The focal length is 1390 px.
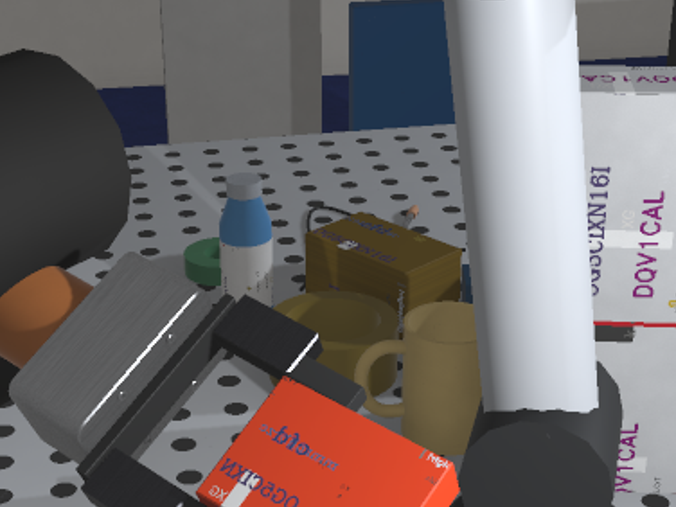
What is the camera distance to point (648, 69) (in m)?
0.899

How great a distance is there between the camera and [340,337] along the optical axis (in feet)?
3.800

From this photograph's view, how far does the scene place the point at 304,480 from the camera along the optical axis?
0.570m

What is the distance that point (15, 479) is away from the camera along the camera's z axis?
0.985 m

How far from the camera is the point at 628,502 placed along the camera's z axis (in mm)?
960

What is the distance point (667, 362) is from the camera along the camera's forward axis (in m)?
0.927

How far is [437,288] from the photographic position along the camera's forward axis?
3.818ft

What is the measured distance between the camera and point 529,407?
2.646ft

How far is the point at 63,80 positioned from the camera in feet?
2.166
